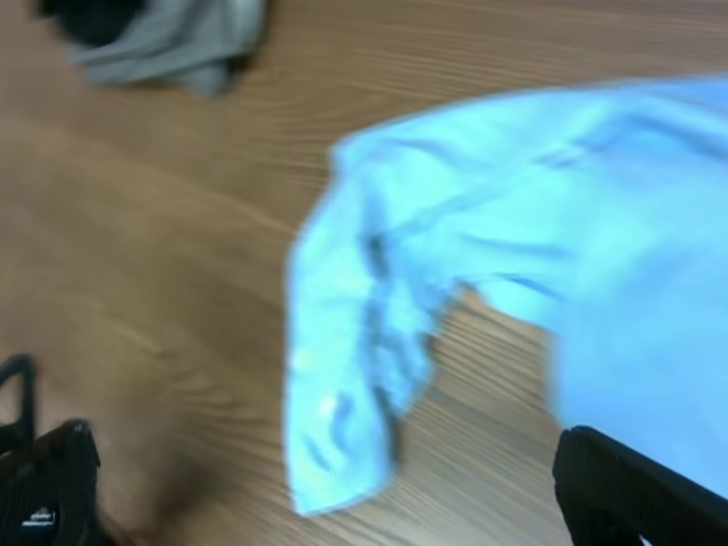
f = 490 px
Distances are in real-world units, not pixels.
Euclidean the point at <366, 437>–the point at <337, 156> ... 8.2 inches
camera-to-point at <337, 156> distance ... 14.8 inches
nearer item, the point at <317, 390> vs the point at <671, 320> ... The point at <671, 320>
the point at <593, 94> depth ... 11.6 inches
